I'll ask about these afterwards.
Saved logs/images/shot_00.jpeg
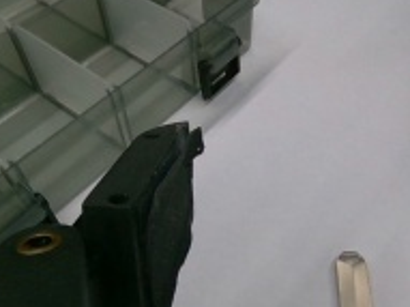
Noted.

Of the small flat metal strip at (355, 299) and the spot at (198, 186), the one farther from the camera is the spot at (198, 186).
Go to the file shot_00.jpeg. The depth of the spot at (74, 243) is 7.3 cm.
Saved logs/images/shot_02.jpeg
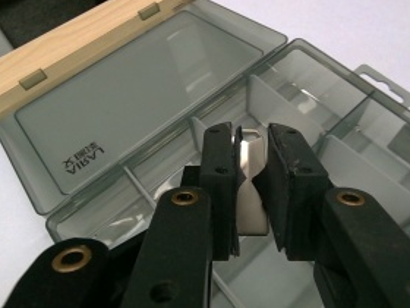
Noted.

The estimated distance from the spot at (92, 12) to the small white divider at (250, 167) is 31.6 cm.
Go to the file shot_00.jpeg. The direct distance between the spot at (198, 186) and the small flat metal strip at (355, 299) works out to 8.4 cm.
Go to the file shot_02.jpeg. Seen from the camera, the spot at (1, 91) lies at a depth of 29.1 cm.
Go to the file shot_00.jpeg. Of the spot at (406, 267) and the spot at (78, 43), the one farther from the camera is the spot at (78, 43).
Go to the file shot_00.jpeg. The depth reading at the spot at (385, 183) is 20.9 cm.
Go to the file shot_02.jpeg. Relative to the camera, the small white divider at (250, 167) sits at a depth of 9.8 cm.
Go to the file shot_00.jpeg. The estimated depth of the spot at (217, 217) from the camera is 20.3 cm.
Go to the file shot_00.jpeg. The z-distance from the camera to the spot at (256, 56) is 26.6 cm.
